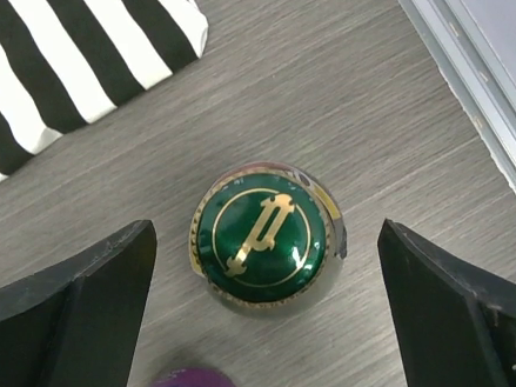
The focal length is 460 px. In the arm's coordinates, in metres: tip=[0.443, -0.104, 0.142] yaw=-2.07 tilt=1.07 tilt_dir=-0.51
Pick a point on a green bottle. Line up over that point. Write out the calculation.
Green bottle: pixel (267, 231)
Where the gripper would land: (265, 232)
Gap right in the picture ≈ 0.000 m
Gap up in the picture ≈ -0.001 m
Picture right, in the arm's axes = (cos(yaw), sin(yaw)) = (cos(-2.07), sin(-2.07)) = (-0.479, -0.878)
Picture up, in the arm's axes = (-sin(yaw), cos(yaw)) = (0.878, -0.479)
Move = gap right × picture right + gap up × picture up = 0.000 × (-0.479, -0.878) + (-0.001) × (0.878, -0.479) = (-0.001, 0.000) m
New position = tip + move = (0.443, -0.104) + (-0.001, 0.000) = (0.442, -0.104) m
Distance to move = √((-0.001)² + 0.000²) = 0.001 m
Lined up before moving (within 0.02 m)? 0.001 < 0.02, so yes
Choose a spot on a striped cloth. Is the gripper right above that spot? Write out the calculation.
Striped cloth: pixel (49, 7)
Where the gripper would land: (265, 232)
Gap right in the picture ≈ -0.132 m
Gap up in the picture ≈ 0.143 m
Picture right, in the arm's axes = (cos(yaw), sin(yaw)) = (cos(-2.07), sin(-2.07)) = (-0.479, -0.878)
Picture up, in the arm's axes = (-sin(yaw), cos(yaw)) = (0.878, -0.479)
Move = gap right × picture right + gap up × picture up = -0.132 × (-0.479, -0.878) + 0.143 × (0.878, -0.479) = (0.189, 0.047) m
New position = tip + move = (0.443, -0.104) + (0.189, 0.047) = (0.632, -0.057) m
Distance to move = √(0.189² + 0.047²) = 0.195 m
Lined up (within 0.02 m)? 0.195 ≥ 0.02, so no
